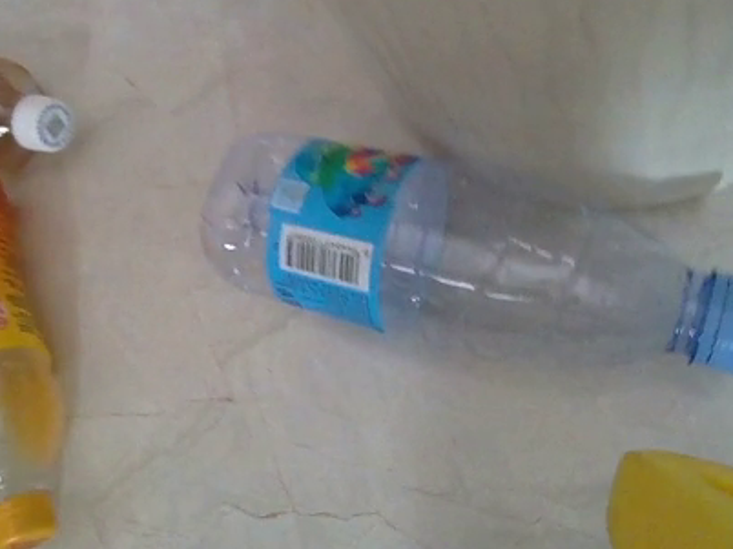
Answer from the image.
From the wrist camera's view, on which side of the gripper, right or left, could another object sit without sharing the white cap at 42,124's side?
right

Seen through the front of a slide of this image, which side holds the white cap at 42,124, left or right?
left

